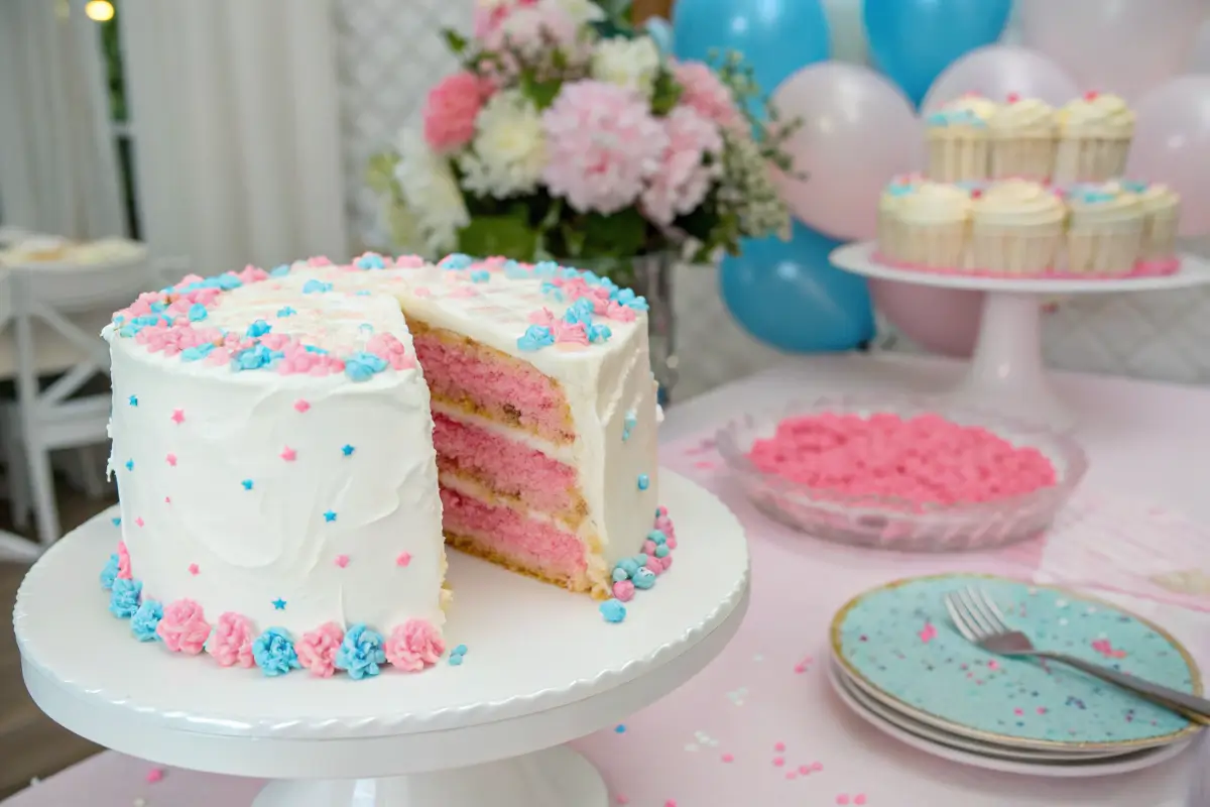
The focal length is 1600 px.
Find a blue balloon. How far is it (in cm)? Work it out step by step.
Position in the image: (797, 295)
Endpoints: (722, 260), (872, 328)
Span in pixels = √((872 - 722)² + (328 - 260)²) = 165 px
Actual span ≈ 17.9 cm
Distance = focal length · actual span / span in pixels = 1600 · 17.9 / 165 = 173.6 cm
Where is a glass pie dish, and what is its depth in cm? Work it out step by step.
Position in the image: (890, 509)
Endpoints: (731, 473), (1069, 495)
Span in pixels = √((1069 - 731)² + (495 - 473)²) = 339 px
Actual span ≈ 26.8 cm
Distance = focal length · actual span / span in pixels = 1600 · 26.8 / 339 = 126.5 cm
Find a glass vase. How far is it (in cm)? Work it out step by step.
Position in the image: (658, 305)
Endpoints: (628, 259), (671, 398)
Span in pixels = √((671 - 628)² + (398 - 259)²) = 145 px
Actual span ≈ 13.4 cm
Distance = focal length · actual span / span in pixels = 1600 · 13.4 / 145 = 147.9 cm
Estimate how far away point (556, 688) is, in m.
0.902
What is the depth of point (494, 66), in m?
1.388
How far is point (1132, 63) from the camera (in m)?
1.533
